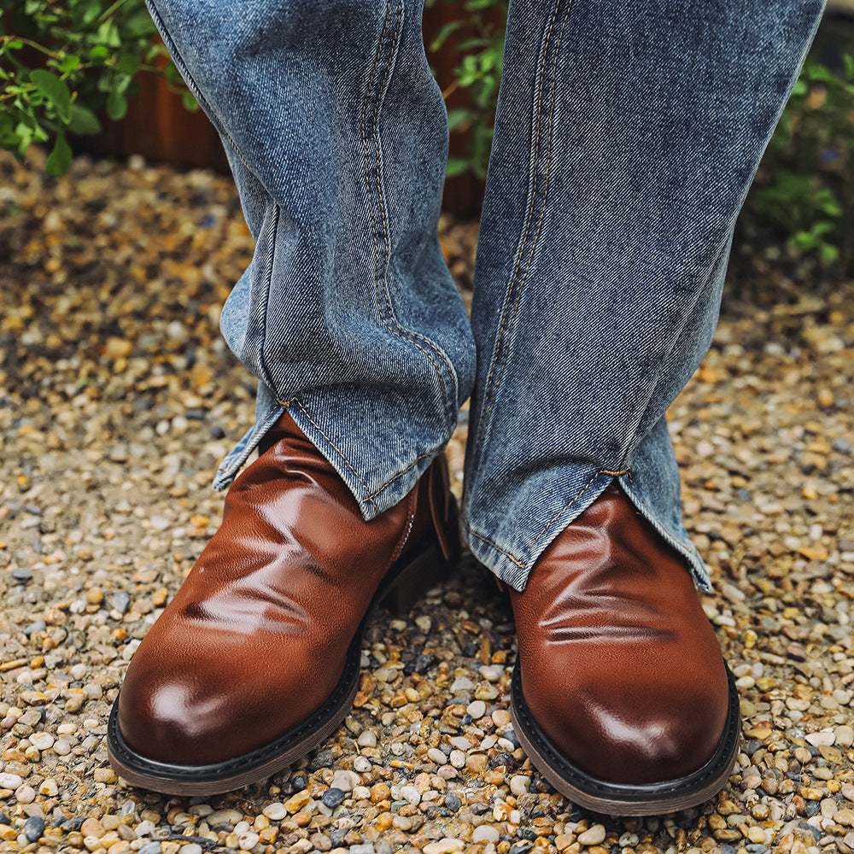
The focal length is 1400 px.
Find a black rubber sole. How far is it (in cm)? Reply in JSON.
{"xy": [294, 738], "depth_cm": 69.8}
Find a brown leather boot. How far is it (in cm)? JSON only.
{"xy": [269, 624], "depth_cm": 69.7}
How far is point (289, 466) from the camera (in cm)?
73.2
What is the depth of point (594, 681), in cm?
68.9
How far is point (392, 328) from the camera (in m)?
0.726
